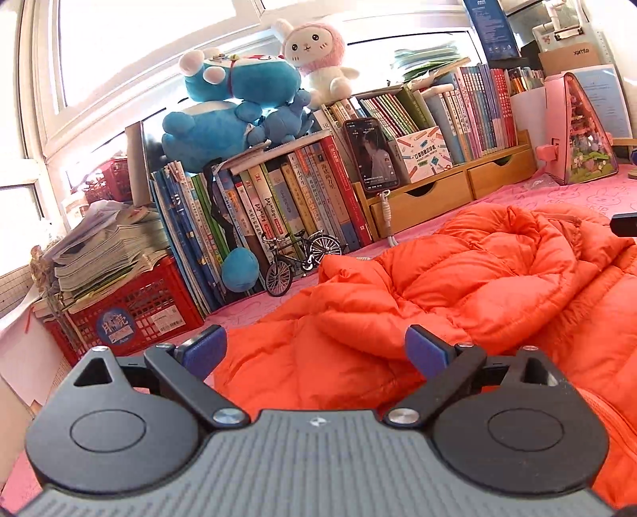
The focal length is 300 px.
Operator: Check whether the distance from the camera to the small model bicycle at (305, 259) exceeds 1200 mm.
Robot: Nope.
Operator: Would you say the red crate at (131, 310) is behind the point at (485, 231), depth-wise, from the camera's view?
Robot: Yep.
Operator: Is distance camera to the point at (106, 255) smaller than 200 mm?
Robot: Nope.
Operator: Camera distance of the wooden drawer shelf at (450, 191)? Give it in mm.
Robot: Close to 558 mm.
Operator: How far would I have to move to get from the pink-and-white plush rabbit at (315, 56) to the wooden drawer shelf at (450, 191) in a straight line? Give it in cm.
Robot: 41 cm or so.
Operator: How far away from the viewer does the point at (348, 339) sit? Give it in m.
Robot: Depth: 0.18 m.
